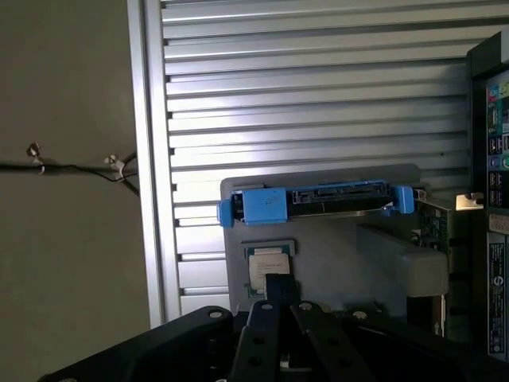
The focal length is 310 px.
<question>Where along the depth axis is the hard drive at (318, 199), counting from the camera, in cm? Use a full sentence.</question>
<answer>Seen from the camera, the hard drive at (318, 199) lies at a depth of 19.0 cm.</answer>
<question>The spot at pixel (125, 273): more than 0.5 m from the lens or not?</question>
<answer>Yep.</answer>
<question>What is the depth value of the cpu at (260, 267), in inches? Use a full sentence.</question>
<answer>From the lens, the cpu at (260, 267) is about 12.8 in away.</answer>
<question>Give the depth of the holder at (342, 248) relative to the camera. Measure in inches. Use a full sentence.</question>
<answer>The holder at (342, 248) appears at a camera distance of 13.3 in.</answer>
